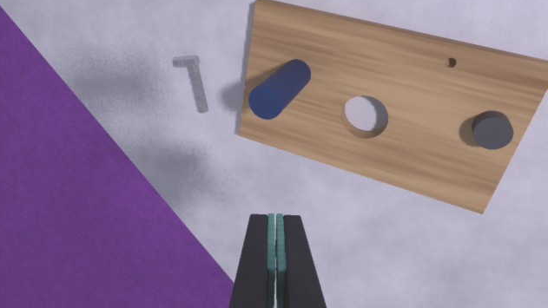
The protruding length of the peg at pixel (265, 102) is 6.0 centimetres.
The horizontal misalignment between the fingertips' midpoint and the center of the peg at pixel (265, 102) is 3.9 centimetres.
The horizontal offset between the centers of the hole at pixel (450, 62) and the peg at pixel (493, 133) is 4.7 centimetres.
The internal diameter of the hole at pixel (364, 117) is 3.1 centimetres.
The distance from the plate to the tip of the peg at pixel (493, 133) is 1.1 centimetres.
